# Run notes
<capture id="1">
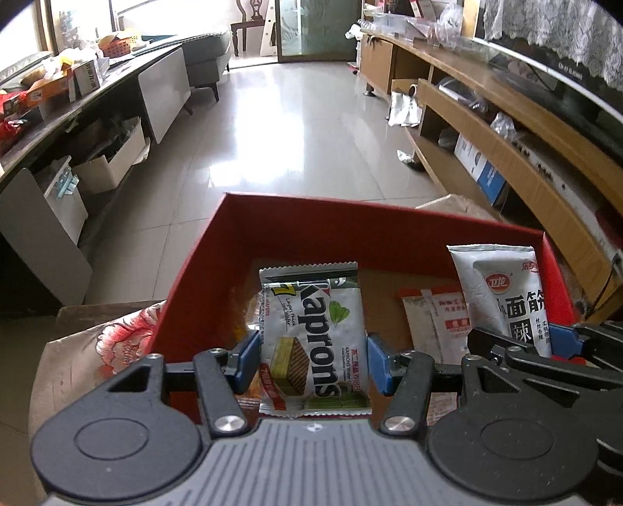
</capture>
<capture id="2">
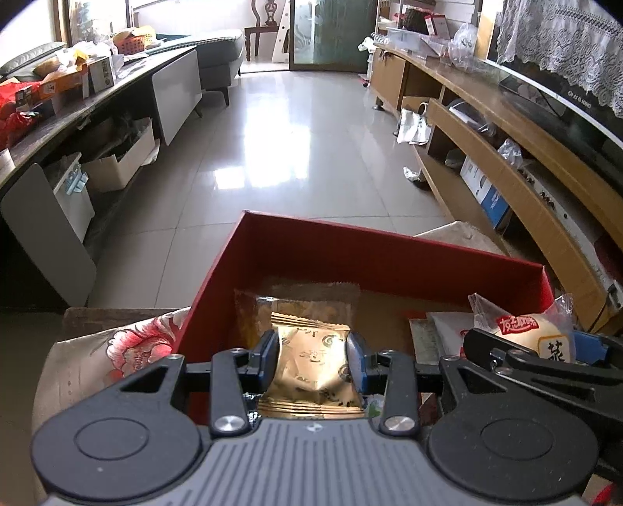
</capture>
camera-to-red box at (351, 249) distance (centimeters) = 23.1
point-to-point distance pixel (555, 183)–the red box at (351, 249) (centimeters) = 43.1
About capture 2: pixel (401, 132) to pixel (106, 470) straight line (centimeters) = 99.7
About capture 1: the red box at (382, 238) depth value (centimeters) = 22.1
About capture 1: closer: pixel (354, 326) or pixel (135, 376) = pixel (135, 376)
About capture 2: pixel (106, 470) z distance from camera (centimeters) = 3.5
